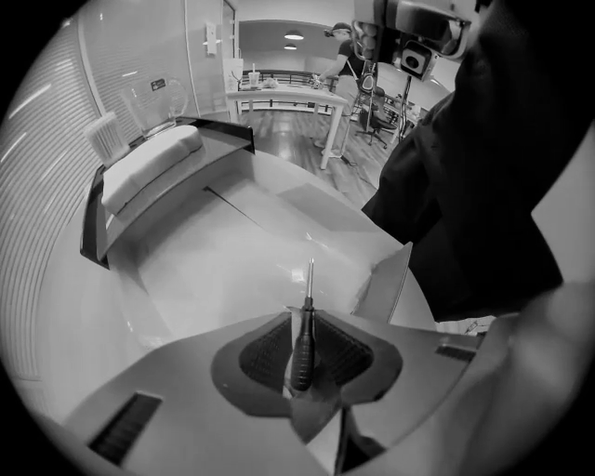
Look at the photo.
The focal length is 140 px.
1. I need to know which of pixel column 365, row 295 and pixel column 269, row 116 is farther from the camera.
Pixel column 269, row 116
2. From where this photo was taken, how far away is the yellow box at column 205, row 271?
0.121 meters
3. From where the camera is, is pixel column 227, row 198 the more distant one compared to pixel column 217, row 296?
Yes
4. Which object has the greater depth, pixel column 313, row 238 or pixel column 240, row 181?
Pixel column 240, row 181
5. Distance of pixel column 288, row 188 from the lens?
0.155 meters
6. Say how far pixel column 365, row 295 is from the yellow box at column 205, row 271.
0.161 meters
